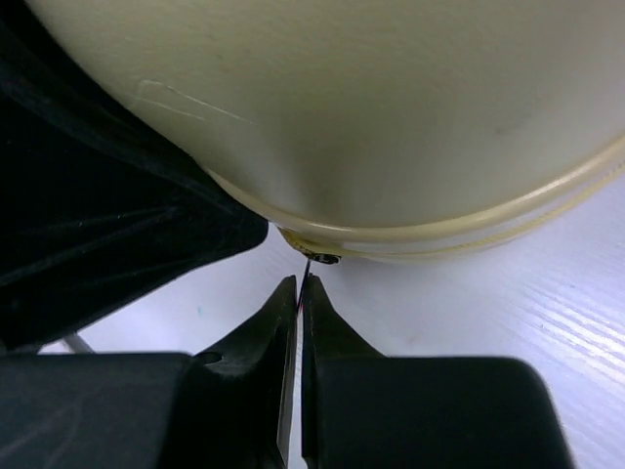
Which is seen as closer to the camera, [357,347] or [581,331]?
[357,347]

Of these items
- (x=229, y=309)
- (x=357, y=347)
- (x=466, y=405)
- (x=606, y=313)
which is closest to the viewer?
(x=466, y=405)

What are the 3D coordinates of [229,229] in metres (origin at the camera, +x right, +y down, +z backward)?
(-0.026, -0.004, -0.115)

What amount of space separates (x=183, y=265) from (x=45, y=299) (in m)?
0.03

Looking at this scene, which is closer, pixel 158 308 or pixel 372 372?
pixel 372 372

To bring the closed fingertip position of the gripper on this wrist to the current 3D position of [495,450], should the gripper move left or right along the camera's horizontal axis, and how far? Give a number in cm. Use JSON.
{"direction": "right", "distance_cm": 1.9}

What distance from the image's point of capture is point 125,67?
0.07 meters

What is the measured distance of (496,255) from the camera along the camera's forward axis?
20.2 centimetres

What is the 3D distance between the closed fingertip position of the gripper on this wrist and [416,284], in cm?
8.9

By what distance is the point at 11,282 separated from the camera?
85 mm

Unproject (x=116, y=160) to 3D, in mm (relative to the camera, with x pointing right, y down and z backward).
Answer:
(-45, -18, -86)

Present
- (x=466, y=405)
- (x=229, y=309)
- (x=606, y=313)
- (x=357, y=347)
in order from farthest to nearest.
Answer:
(x=229, y=309), (x=606, y=313), (x=357, y=347), (x=466, y=405)

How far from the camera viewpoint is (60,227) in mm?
88

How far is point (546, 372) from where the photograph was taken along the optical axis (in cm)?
18.2

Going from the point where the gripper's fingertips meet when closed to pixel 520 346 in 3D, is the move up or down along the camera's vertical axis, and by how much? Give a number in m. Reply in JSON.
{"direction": "down", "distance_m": 0.032}

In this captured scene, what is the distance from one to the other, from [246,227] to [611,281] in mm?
177

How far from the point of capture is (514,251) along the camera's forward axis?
0.20 metres

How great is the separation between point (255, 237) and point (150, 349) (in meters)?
0.18

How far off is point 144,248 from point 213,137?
3.9 centimetres

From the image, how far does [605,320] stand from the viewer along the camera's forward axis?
0.587ft

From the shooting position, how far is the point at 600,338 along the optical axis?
7.00 inches

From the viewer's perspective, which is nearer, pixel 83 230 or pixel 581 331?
pixel 83 230

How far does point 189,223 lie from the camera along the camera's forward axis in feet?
0.35

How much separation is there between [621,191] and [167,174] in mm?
213

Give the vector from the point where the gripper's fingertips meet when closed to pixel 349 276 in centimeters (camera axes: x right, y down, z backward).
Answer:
(2.6, 0.1, -7.8)

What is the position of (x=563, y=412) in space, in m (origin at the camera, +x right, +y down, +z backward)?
(0.116, 0.079, -0.176)
